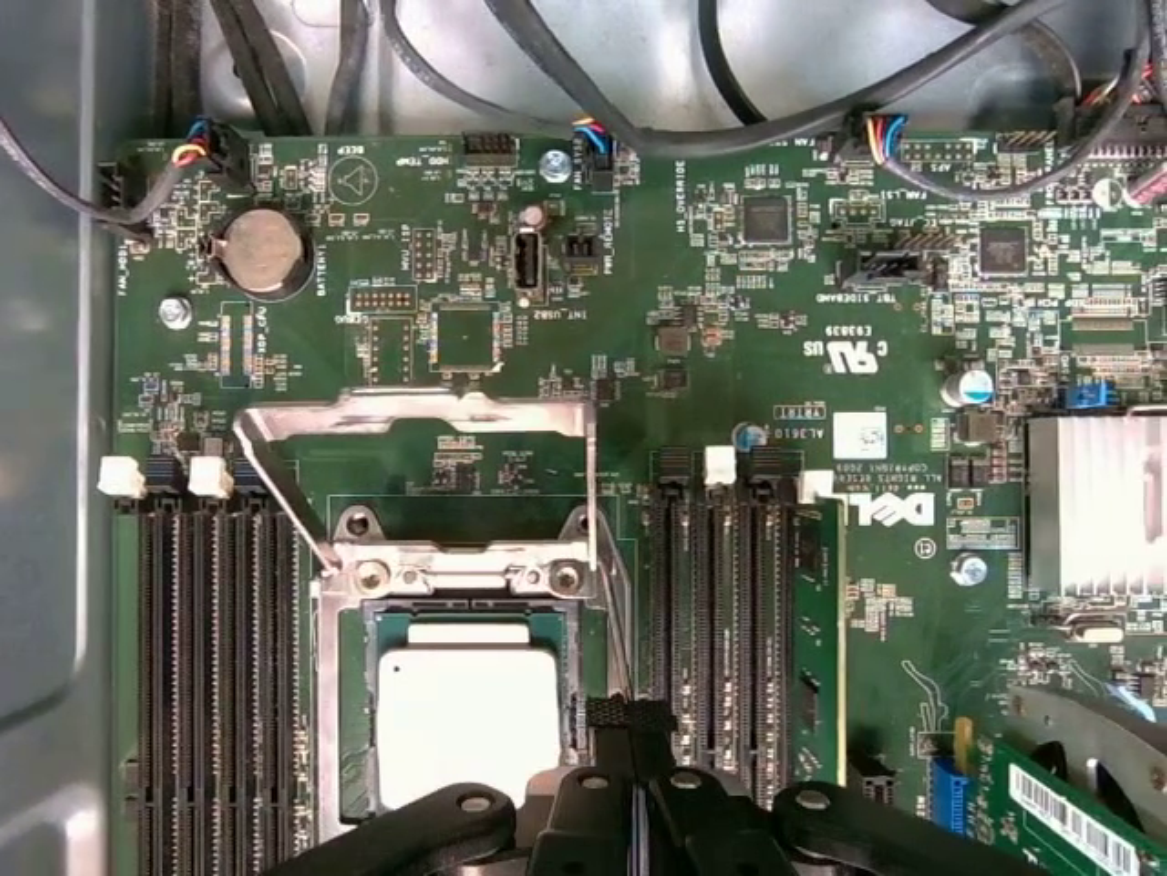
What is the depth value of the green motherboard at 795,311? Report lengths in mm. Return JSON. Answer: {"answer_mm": 177}
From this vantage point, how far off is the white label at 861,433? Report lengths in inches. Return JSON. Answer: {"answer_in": 7}
